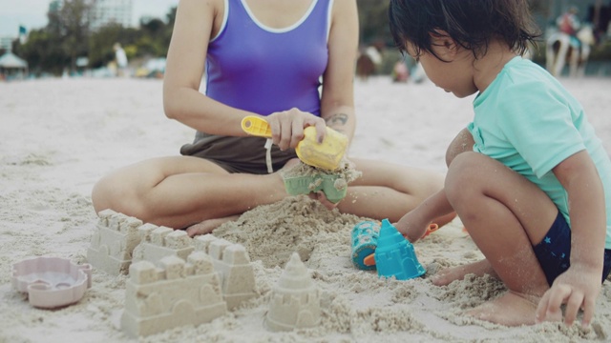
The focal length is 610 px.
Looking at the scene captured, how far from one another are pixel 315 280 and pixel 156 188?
0.82 metres

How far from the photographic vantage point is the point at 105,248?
183cm

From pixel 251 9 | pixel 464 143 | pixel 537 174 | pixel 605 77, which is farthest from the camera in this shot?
pixel 605 77

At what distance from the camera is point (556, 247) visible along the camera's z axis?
1.57 meters

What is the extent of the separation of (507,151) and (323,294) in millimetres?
609

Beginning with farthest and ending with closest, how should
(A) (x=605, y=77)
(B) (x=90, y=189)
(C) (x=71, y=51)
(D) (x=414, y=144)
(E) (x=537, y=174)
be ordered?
(C) (x=71, y=51)
(A) (x=605, y=77)
(D) (x=414, y=144)
(B) (x=90, y=189)
(E) (x=537, y=174)

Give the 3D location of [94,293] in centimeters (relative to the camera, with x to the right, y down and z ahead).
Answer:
(-56, 32, 161)

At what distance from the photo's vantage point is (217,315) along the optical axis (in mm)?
1431

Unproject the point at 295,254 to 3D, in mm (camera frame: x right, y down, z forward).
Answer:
(-23, 191, 1398)

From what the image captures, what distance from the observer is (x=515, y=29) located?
5.55ft

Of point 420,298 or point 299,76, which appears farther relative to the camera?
point 299,76

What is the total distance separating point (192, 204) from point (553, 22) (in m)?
22.5

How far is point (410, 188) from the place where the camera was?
2.61 metres

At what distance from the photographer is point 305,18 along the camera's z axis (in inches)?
102

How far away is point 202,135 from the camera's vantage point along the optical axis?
270 cm

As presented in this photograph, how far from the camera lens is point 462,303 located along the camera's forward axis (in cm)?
167

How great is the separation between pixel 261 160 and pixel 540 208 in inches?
52.8

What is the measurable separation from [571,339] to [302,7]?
1.73 m

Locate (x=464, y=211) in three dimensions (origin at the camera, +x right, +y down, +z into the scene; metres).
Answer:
(0.41, 0.11, 1.59)

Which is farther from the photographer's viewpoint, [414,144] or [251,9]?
[414,144]

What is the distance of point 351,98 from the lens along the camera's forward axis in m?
2.72

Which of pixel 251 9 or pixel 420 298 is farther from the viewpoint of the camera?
pixel 251 9

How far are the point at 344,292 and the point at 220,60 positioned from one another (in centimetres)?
120
